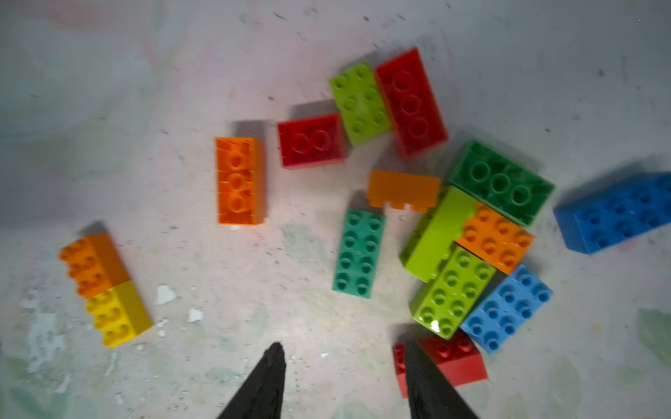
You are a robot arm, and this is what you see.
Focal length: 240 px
When the red brick at [453, 359] is dragged toward the photo's centre, which side of it leads, left or right?
[1] left [2] right
[1]
If the red brick at [453, 359] were removed, would the number of items to the right of the gripper, from the camera's view, go down?
[1] yes [2] no
[1]
